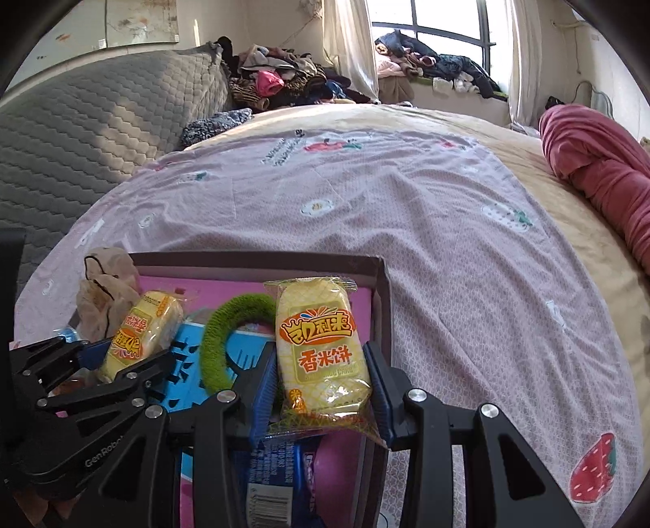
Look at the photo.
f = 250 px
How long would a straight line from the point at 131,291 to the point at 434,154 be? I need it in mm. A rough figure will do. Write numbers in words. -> Four hundred ninety-four millimetres.
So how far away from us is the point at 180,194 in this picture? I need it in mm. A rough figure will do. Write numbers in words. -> Three hundred fifty-two millimetres.
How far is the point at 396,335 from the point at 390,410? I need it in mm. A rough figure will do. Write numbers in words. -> Ninety-three millimetres.
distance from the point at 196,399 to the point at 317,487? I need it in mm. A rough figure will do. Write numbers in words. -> Ninety-seven millimetres.
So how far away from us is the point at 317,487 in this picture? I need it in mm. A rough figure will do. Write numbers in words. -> One hundred one millimetres.
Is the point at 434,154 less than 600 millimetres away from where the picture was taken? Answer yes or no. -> Yes.
